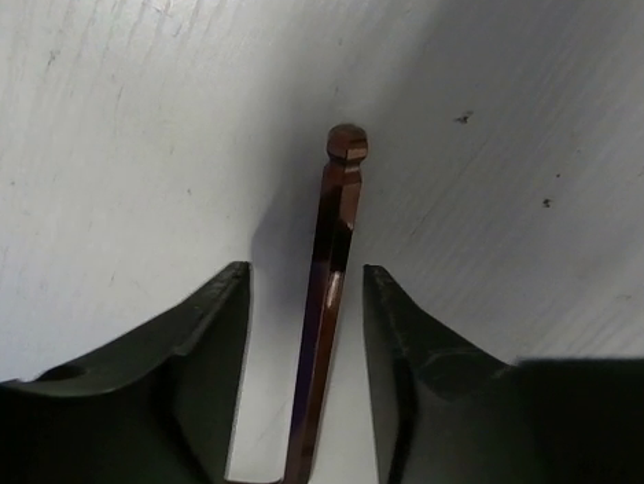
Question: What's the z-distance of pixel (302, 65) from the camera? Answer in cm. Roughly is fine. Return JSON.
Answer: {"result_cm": 13}

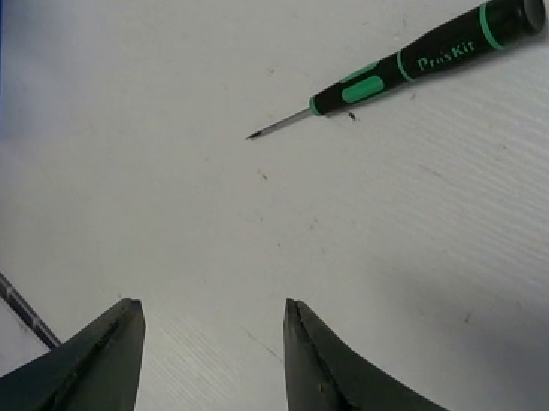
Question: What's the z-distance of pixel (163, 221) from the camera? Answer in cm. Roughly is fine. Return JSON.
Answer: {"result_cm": 37}

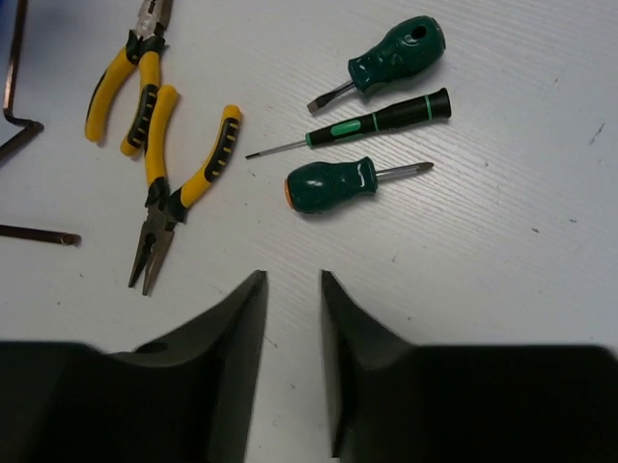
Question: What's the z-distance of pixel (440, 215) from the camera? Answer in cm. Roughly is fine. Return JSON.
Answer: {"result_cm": 25}

